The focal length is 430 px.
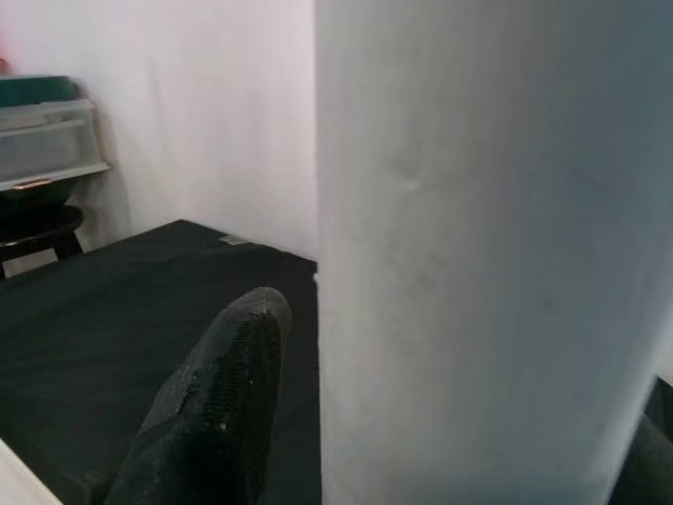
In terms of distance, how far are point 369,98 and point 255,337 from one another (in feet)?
0.153

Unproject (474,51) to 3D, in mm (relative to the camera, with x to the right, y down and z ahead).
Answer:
(10, -15, 32)

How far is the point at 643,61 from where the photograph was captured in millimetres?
31

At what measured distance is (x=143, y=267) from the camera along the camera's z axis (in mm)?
836

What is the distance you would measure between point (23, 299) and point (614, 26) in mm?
947

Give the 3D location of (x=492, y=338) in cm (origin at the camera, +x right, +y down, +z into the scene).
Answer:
(1.4, 0.8, 4.0)

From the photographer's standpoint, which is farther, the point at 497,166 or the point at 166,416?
the point at 166,416

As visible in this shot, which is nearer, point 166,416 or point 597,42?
point 597,42

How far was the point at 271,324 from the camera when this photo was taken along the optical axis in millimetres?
79

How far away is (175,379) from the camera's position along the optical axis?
0.070 m

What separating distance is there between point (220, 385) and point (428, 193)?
0.045 m

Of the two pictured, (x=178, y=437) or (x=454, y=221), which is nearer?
(x=454, y=221)

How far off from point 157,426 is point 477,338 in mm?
46

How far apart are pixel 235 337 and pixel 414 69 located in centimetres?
5.2

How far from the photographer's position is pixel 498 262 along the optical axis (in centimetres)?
3.7

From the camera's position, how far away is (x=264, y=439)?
6.7cm

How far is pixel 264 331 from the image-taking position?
0.076 meters

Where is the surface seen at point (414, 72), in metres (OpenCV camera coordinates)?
(0.006, -0.015, 0.035)

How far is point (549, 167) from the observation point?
0.111 feet

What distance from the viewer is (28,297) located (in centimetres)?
78.5
